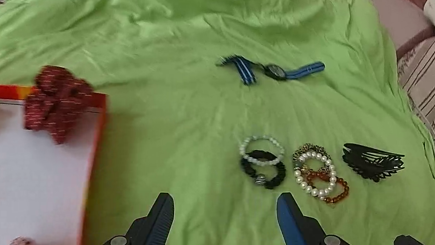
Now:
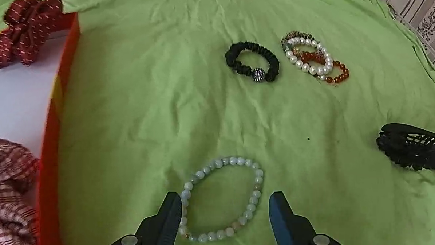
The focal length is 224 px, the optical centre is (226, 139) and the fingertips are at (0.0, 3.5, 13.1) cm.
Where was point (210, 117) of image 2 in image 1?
[213, 241]
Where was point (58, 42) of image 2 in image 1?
[87, 117]
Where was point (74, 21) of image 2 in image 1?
[103, 104]
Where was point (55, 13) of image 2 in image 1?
[85, 99]
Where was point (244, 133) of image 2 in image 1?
out of view
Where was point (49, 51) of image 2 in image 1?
[77, 127]
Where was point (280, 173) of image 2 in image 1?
out of view
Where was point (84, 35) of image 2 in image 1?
[112, 120]
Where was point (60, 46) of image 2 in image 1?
[88, 126]
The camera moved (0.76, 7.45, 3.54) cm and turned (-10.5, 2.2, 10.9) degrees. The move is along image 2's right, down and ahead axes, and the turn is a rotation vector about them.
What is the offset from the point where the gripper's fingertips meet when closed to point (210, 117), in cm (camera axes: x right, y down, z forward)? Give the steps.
Match in image 1: (213, 241)
Lens distortion: too large to triangulate
Depth by eye ≈ 16.7 cm
Right of the camera = (x - centre x) · depth / focal length = (210 - 226) · 16.7 / 224 = -1.2 cm
Down from the camera = (y - centre y) · depth / focal length = (117 - 139) · 16.7 / 224 = -1.6 cm
Offset = (right, down, depth) - fingertips = (-1.2, -1.6, 16.7) - (0.0, 3.5, 13.1) = (-1.2, -5.1, 3.6) cm
Between the fingers? no
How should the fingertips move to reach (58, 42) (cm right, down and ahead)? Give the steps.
Match in image 1: (87, 117)
Lens distortion: too large to triangulate
Depth by eye ≈ 17.2 cm
Right of the camera ≈ -17.9 cm
Down from the camera ≈ -10.4 cm
Offset = (right, down, depth) - fingertips = (-17.9, -10.4, 17.2) - (0.0, 3.5, 13.1) = (-17.9, -13.9, 4.1) cm
Between the fingers? no
